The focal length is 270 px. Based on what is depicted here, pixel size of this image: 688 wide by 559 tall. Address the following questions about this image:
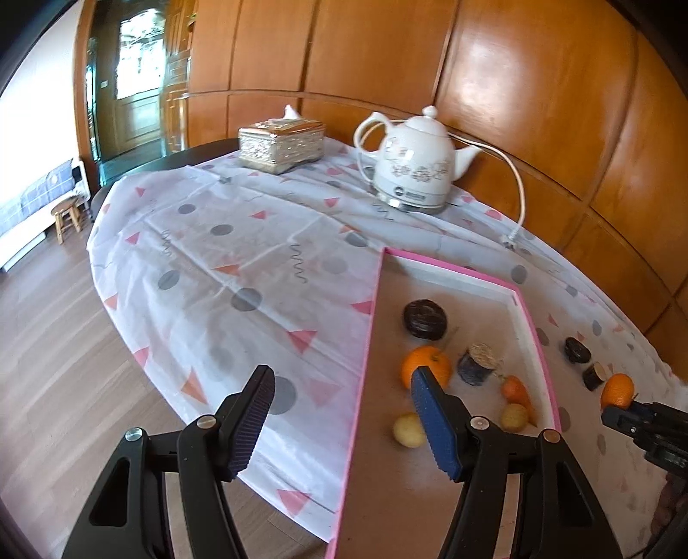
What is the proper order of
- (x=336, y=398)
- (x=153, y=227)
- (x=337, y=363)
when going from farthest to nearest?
(x=153, y=227), (x=337, y=363), (x=336, y=398)

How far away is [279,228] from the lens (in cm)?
34.6

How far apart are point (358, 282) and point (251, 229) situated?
0.165 metres

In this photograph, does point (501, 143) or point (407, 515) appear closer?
point (407, 515)

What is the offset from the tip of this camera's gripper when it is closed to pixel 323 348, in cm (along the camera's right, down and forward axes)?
(-1.6, 0.7, 9.2)

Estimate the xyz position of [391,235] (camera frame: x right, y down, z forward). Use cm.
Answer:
(7.1, -9.2, 36.9)

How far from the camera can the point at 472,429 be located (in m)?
0.069

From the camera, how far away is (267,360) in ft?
0.674

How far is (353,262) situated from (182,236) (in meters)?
0.234

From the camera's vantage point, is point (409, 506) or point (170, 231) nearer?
point (409, 506)

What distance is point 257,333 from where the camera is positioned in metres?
0.221

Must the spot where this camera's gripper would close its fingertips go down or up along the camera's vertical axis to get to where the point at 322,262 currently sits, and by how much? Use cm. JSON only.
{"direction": "up", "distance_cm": 7.7}

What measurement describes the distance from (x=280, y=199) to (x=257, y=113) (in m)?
0.579

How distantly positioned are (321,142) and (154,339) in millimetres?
545

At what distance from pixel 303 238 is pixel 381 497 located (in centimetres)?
29.7

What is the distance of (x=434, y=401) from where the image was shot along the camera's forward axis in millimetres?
89

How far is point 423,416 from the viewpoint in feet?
0.321

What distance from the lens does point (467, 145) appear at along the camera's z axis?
44.7cm

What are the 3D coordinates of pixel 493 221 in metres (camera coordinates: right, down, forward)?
(0.319, -0.165, 0.474)

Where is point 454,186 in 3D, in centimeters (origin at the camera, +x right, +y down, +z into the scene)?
(25.0, -25.1, 51.1)

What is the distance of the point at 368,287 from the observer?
11.39 inches

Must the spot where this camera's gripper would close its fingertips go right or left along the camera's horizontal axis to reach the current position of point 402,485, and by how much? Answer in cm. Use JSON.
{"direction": "right", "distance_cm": 4.2}

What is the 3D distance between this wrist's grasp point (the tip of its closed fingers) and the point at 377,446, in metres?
0.083

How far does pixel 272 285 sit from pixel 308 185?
266 millimetres

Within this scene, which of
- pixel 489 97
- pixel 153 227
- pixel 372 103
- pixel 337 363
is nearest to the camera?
pixel 337 363

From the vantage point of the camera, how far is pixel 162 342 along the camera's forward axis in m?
0.211
